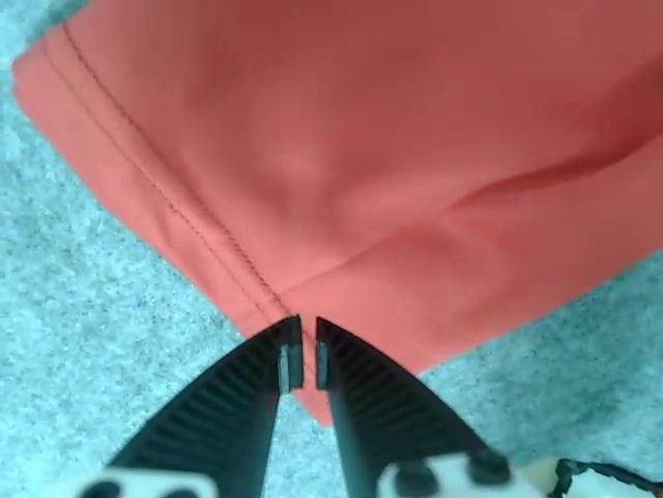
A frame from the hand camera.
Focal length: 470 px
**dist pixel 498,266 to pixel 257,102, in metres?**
Roughly 0.099 m in a straight line.

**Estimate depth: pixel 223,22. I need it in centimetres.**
Roughly 12.1 cm.

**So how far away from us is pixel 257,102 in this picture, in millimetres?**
It's about 131 mm away.

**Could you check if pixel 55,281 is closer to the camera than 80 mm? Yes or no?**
no

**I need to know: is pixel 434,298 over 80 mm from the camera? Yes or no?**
yes

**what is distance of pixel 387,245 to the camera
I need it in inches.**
Roughly 6.2 in.

